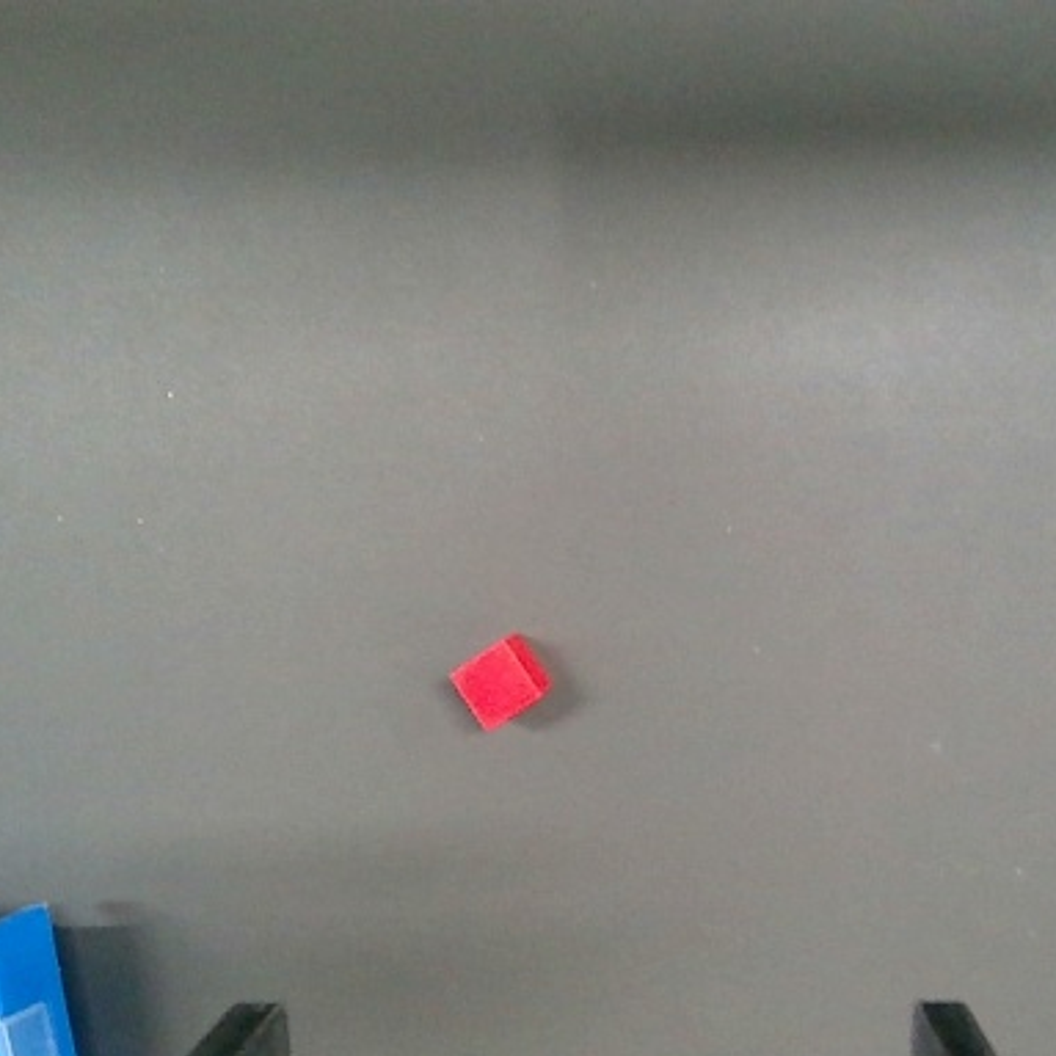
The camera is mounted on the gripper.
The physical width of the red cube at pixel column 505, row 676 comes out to 4.5 centimeters.
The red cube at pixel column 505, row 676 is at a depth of 57.4 centimeters.
